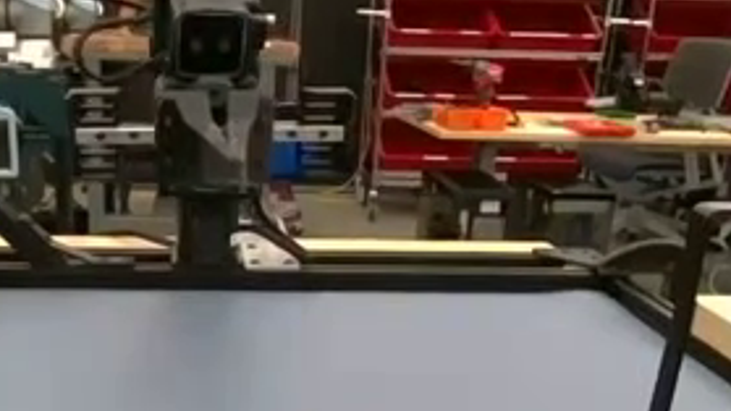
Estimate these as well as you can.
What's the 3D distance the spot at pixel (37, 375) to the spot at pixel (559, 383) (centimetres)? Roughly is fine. 36 cm
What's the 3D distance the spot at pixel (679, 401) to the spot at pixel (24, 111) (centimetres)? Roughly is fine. 252 cm
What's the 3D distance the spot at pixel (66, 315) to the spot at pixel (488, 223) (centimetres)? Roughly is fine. 254 cm
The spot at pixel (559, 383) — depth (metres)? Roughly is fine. 0.60 m
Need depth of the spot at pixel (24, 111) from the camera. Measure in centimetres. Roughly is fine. 270 cm
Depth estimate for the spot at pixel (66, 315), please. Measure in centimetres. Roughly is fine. 65 cm
